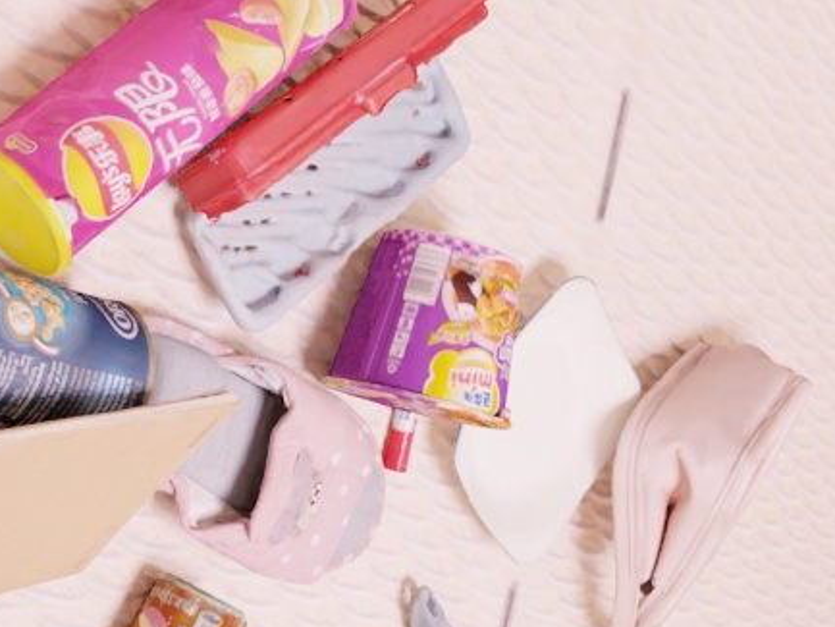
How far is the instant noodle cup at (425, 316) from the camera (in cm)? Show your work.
Endpoints: (331, 361), (507, 397)
Actual size ≈ 10.4 cm
Size in pixels = √((507 - 331)² + (397 - 361)²) = 180 px
Focal length ≈ 1770 px
Distance = focal length × actual size / size in pixels = 1770 × 10.4 / 180 = 102.3 cm
